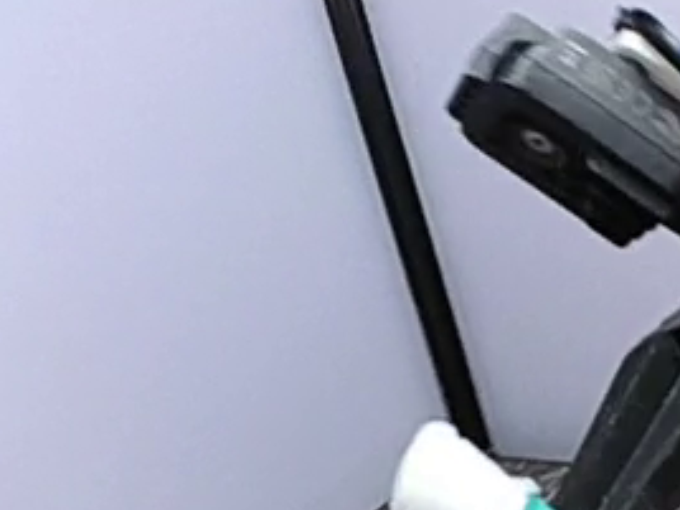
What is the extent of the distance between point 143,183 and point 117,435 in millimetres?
223

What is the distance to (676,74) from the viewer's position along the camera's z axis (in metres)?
0.17

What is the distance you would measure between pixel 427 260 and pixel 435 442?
82.2 cm

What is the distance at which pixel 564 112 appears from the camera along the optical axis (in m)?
0.17

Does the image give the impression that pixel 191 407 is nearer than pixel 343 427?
Yes

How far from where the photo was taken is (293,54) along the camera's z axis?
906 mm

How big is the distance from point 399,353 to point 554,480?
23.7cm

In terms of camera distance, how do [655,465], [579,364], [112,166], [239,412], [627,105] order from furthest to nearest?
[579,364]
[239,412]
[112,166]
[627,105]
[655,465]

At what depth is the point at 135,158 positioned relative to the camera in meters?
0.78

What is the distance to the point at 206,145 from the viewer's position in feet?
2.72

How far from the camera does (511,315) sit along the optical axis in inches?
36.82

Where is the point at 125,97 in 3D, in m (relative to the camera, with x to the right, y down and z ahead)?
(-0.197, -0.144, 0.774)

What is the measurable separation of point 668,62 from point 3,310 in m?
0.62

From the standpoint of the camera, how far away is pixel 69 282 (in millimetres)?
723

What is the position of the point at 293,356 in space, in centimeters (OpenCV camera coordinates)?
(-4.7, 10.1, 87.0)

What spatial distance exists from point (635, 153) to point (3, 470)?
2.066 feet

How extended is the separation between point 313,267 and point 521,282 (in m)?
0.22

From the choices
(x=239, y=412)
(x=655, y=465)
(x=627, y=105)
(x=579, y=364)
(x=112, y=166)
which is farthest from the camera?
(x=579, y=364)

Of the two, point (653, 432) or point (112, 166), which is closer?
point (653, 432)

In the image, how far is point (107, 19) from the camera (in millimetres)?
767

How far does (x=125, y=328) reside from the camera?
75.4 cm

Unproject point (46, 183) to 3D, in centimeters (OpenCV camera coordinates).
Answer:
(-25.1, -6.3, 71.8)

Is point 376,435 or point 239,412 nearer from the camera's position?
point 239,412
